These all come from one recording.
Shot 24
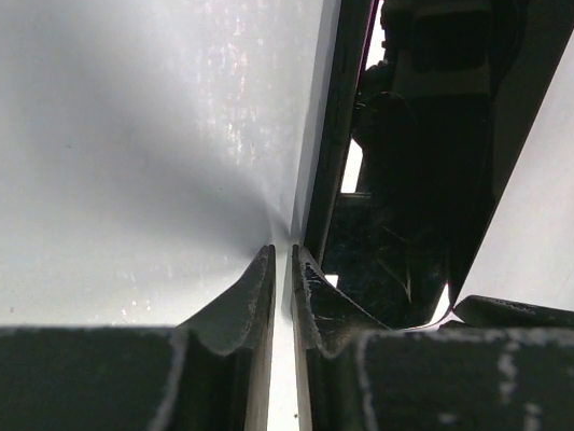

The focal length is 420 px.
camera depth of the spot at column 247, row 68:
10.8 centimetres
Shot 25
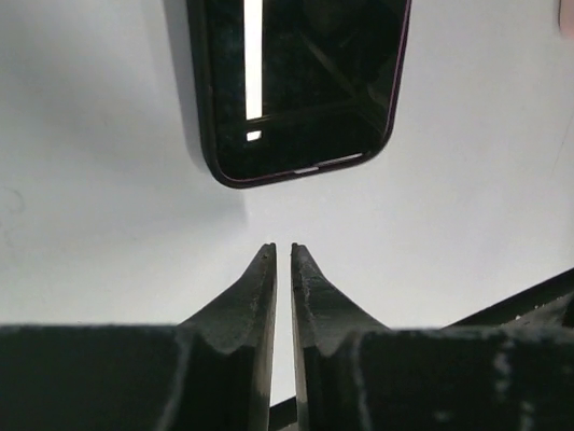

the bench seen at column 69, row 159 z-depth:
12.6 centimetres
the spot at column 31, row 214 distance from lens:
12.9 centimetres
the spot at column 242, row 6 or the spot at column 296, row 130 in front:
The spot at column 242, row 6
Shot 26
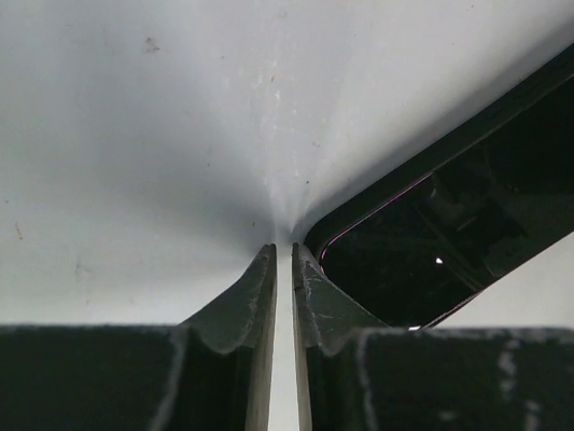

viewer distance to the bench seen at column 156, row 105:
11.1 centimetres
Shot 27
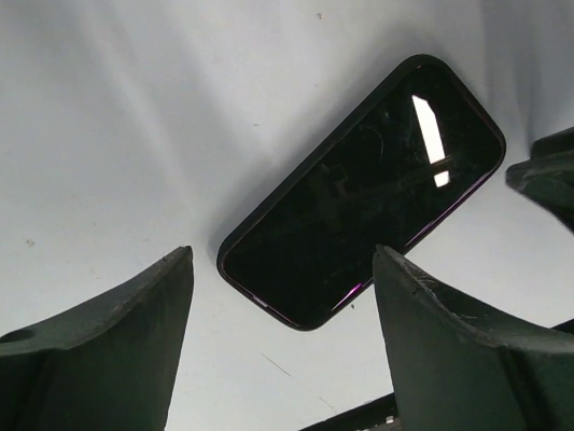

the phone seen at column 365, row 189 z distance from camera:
21.0 centimetres
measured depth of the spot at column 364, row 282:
23.2 centimetres
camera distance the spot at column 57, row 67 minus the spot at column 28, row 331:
10.3 centimetres
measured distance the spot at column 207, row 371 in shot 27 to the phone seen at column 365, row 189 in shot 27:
14.6 centimetres
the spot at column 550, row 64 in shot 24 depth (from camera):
13.4 centimetres
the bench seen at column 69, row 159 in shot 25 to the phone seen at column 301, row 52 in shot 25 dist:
8.0 centimetres
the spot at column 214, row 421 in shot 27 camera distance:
27.5 centimetres
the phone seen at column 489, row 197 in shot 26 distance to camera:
15.4 centimetres
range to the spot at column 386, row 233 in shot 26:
14.8 centimetres
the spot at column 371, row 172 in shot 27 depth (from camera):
20.6 centimetres
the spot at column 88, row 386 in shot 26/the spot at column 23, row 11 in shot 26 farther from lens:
The spot at column 23, row 11 in shot 26
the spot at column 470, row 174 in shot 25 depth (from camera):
21.2 centimetres
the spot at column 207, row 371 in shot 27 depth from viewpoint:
25.8 centimetres
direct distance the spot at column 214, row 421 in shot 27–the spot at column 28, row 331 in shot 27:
22.4 centimetres
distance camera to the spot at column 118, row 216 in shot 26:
12.2 centimetres
